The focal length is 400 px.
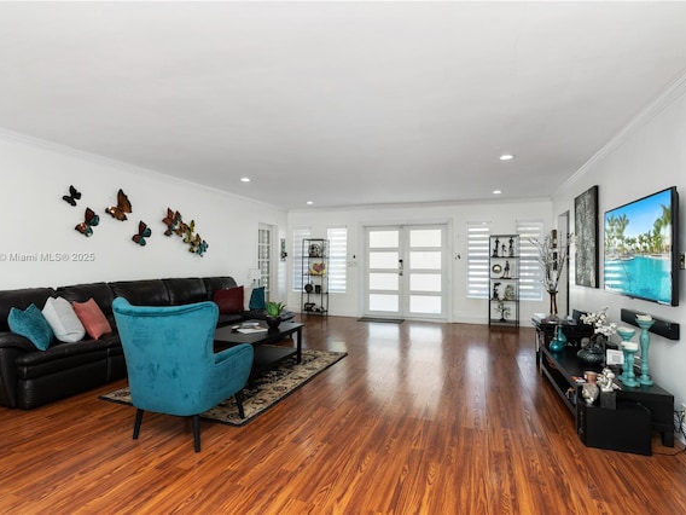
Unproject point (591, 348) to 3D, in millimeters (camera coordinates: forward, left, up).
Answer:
(3715, -2235, -823)

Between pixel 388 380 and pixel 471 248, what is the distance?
15.4ft

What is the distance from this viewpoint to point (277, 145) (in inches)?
165

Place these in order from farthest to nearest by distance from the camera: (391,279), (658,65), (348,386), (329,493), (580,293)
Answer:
1. (391,279)
2. (580,293)
3. (348,386)
4. (658,65)
5. (329,493)

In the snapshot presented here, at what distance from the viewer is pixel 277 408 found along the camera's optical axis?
342 centimetres

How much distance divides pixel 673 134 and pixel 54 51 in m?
4.15

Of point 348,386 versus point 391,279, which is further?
point 391,279

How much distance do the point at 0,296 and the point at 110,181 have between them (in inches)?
74.1

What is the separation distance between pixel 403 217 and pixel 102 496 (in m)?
7.29

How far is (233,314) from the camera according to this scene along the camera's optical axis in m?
5.89

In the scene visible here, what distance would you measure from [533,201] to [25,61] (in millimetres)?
7751

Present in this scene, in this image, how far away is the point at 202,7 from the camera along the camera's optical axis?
1920 millimetres

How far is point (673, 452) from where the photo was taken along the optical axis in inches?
107

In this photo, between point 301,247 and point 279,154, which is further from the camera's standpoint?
point 301,247

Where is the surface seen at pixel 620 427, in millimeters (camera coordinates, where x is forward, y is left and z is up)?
(2762, -1850, -1136)

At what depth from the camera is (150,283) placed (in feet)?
17.0

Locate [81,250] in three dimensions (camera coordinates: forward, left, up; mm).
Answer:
(4556, 3060, 77)

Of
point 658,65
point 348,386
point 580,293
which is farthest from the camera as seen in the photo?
point 580,293

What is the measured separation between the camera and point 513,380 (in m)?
4.32

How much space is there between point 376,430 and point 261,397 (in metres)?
1.17

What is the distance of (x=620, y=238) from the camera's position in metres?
3.67

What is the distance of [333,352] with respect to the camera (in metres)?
5.48

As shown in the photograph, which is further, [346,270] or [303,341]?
[346,270]
